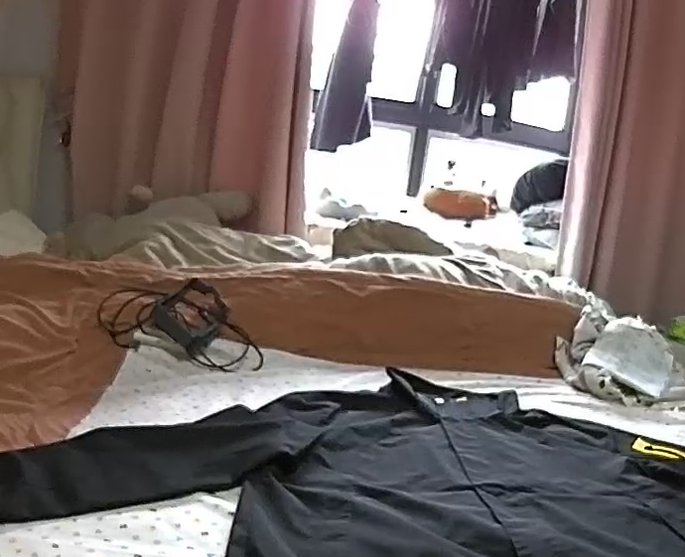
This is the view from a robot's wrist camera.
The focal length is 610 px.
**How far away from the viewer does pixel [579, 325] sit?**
1.31 metres

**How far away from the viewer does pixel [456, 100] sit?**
2.67 metres

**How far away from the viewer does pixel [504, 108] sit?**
2.33 metres

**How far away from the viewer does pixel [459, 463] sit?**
0.75 metres

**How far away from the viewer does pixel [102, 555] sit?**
0.49 metres

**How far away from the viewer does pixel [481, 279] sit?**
1.38 metres

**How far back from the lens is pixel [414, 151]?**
2.92 metres

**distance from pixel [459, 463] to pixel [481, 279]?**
0.69 metres

